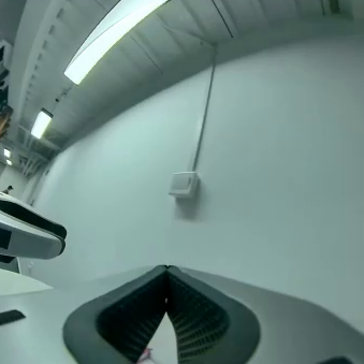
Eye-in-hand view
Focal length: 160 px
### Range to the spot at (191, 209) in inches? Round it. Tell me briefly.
Roughly 20 in from the viewpoint.

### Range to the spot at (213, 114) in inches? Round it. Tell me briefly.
Roughly 26 in from the viewpoint.

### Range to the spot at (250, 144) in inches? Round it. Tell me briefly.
Roughly 20 in from the viewpoint.

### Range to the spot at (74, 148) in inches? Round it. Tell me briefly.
Roughly 75 in from the viewpoint.

